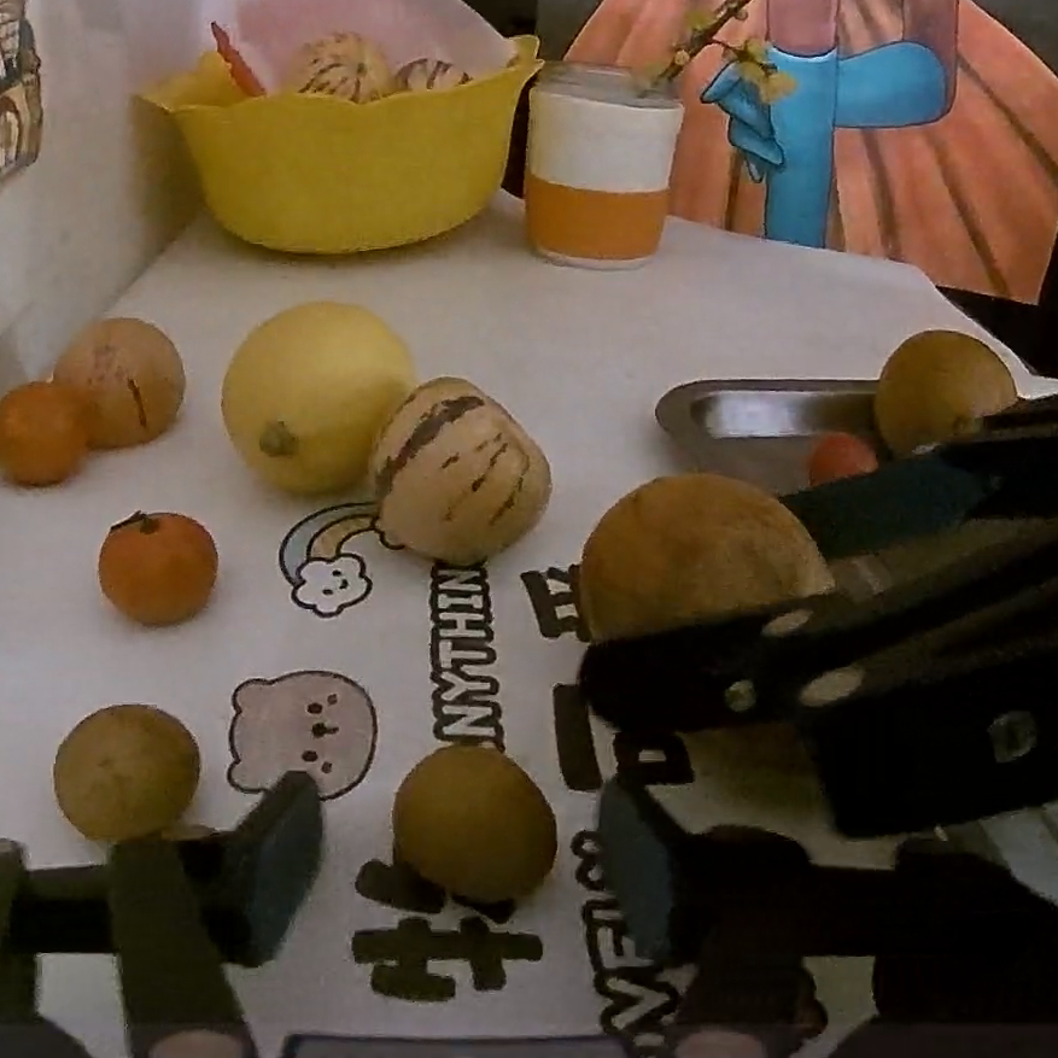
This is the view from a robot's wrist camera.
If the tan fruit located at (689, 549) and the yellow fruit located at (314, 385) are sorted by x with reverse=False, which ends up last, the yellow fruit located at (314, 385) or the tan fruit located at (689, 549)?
the tan fruit
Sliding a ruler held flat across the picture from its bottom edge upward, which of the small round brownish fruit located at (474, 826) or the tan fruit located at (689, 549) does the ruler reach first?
the small round brownish fruit
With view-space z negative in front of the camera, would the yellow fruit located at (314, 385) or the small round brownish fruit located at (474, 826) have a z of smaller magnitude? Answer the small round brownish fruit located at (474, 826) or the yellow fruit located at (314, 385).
the small round brownish fruit
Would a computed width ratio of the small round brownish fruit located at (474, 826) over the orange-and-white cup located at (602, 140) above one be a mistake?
yes
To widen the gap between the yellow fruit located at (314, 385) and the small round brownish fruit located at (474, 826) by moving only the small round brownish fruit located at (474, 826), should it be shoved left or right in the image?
right
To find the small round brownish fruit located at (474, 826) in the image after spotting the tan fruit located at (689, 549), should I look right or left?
left
